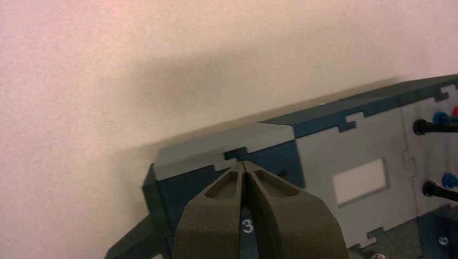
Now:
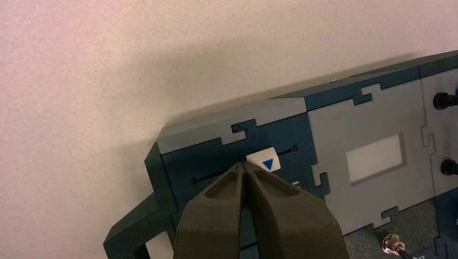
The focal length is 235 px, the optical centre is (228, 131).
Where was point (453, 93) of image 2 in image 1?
[431, 120]
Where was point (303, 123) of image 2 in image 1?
[292, 150]
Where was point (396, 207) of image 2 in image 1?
[381, 228]
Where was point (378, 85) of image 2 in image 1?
[361, 113]
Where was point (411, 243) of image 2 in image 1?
out of view
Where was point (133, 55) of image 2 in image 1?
[132, 80]
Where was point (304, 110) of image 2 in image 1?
[292, 137]
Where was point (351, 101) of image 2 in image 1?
[337, 128]
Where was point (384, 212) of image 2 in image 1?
[370, 233]
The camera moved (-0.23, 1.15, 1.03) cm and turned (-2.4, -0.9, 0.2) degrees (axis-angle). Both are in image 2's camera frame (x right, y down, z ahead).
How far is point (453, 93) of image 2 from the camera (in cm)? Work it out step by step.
Match in image 1: (431, 120)
Lens distortion: small
Without the rotation = (431, 120) rotated by (2.4, 0.9, -0.2) degrees = (438, 109)
Parallax in y = 109 - 93 = 16 px
Pixels from centre = 109 - 131 = -22 px
Depth = (focal length × move down - pixels from centre × move ahead) / parallax = (235 × 1.15 - (-22) × 1.03) / 16 = (270.25 - (-22.66)) / 16 = 292.91 / 16 = 18.3 cm
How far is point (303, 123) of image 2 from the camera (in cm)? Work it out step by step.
Match in image 1: (292, 150)
Lens distortion: small
Without the rotation = (292, 150) rotated by (2.4, 0.9, -0.2) degrees = (296, 140)
Parallax in y = 140 - 123 = 17 px
Pixels from centre = 140 - 131 = 9 px
Depth = (focal length × move down - pixels from centre × move ahead) / parallax = (235 × 1.15 - 9 × 1.03) / 17 = (270.25 - 9.27) / 17 = 260.98 / 17 = 15.4 cm
